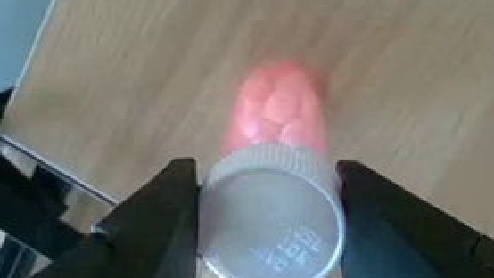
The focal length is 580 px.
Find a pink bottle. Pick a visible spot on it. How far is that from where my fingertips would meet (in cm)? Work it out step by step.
Where the fingertips would meet: pixel (276, 189), depth ≈ 11.0 cm
Pink bottle: pixel (273, 211), depth ≈ 9.4 cm
Ahead = object depth - fingertip depth = 9.4 - 11.0 = -1.6 cm
Right of the fingertips ≈ -0.2 cm
Down from the fingertips ≈ 0.1 cm
Straight-line distance = sqrt(ahead^2 + right^2 + down^2) = sqrt((-1.6)^2 + (-0.2)^2 + 0.1^2) = 1.6 cm
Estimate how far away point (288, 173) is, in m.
0.092
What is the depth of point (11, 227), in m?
0.144
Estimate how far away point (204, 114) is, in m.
0.161
